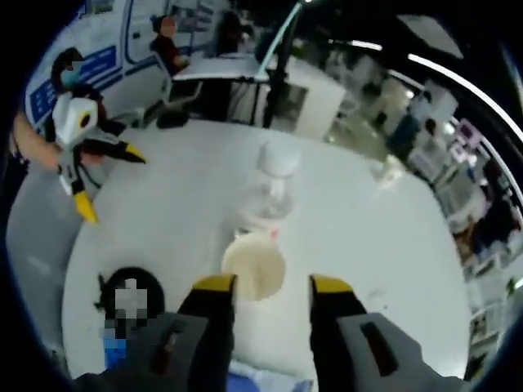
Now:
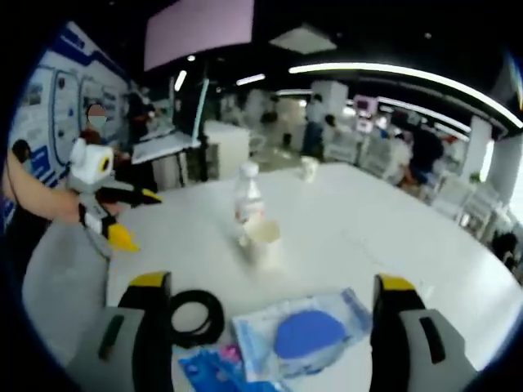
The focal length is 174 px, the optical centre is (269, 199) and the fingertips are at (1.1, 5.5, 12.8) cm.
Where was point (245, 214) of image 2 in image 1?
[246, 225]
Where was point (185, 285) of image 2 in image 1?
[143, 261]
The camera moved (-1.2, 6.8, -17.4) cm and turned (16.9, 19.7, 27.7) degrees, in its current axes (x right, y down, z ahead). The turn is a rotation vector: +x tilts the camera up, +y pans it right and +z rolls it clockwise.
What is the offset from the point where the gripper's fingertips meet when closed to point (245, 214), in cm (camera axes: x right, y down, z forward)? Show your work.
Same point in image 1: (246, 225)
Lens distortion: small
Without the rotation = (246, 225) rotated by (-16.9, -19.7, -27.7) degrees = (208, 312)
Shift in y = 312 - 214 = 98 px
Pixels from centre = 312 - 199 = 113 px
Depth = (focal length * move down - pixels from centre * move ahead) / shift = (174 * 6.8 - 113 * (-17.4)) / 98 = (1183.2 - (-1966.2)) / 98 = 3149.4 / 98 = 32.1 cm
Right of the camera = (x - centre x) * depth / focal length = (245 - 269) * 32.1 / 174 = -4.4 cm
Down from the camera = (y - centre y) * depth / focal length = (214 - 199) * 32.1 / 174 = 2.8 cm
From the fingertips = (right, down, depth) - fingertips = (-4.4, 2.8, 32.1) - (1.1, 5.5, 12.8) = (-5.5, -2.7, 19.3) cm
If I closed now, would that point be between the fingertips? no
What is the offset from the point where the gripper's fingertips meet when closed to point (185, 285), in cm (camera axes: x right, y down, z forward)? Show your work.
Same point in image 1: (143, 261)
Lens distortion: too large to triangulate
Depth: about 26.4 cm
Right of the camera: about -15.4 cm
Down from the camera: about 15.8 cm
From the fingertips = (right, down, depth) - fingertips = (-15.4, 15.8, 26.4) - (1.1, 5.5, 12.8) = (-16.5, 10.3, 13.6) cm
If I closed now, would that point be between the fingertips? no
